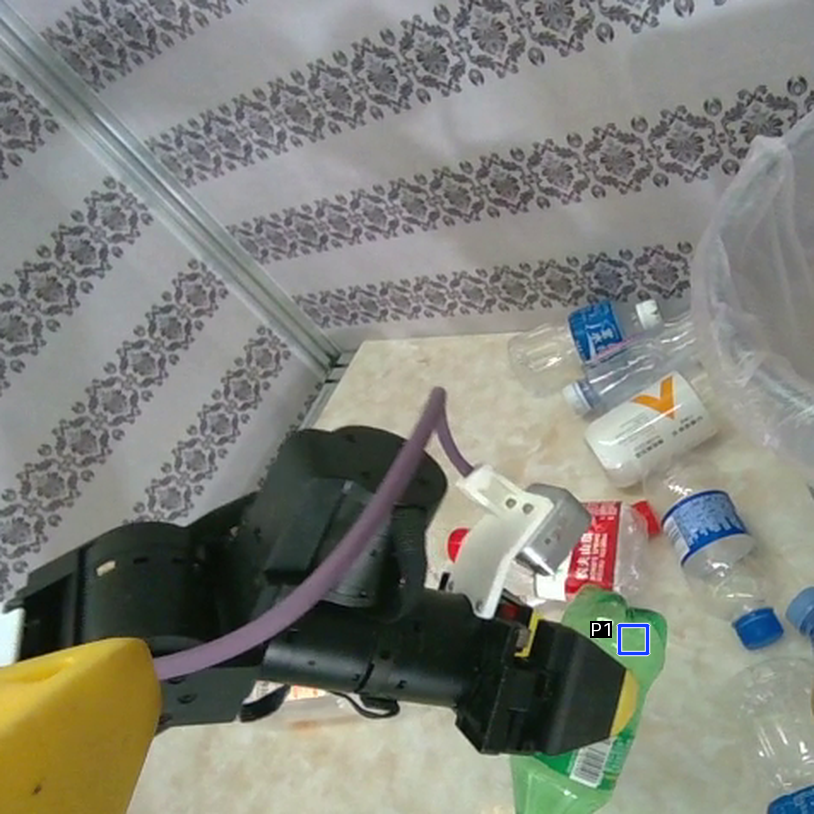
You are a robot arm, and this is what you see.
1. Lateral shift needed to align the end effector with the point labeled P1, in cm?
right 8.5 centimetres
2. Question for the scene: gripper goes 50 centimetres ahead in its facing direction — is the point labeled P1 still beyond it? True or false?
false
